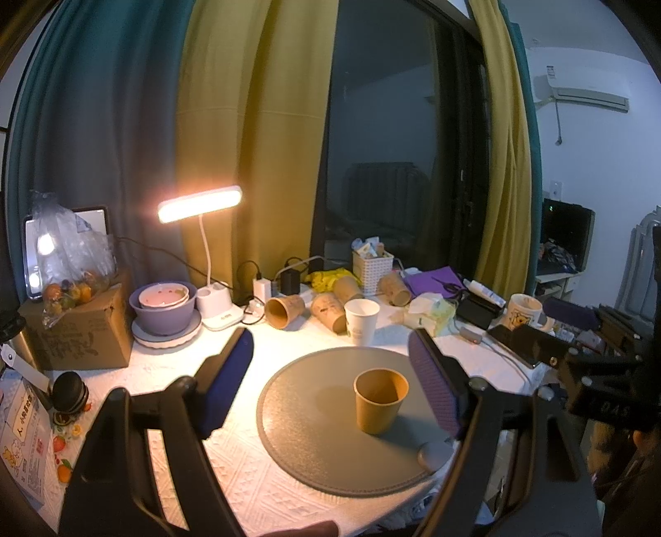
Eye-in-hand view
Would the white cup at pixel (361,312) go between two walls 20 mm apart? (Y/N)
N

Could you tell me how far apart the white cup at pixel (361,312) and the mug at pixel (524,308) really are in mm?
400

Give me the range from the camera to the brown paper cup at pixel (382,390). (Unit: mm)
320

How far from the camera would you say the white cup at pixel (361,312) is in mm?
518

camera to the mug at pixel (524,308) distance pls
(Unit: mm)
463

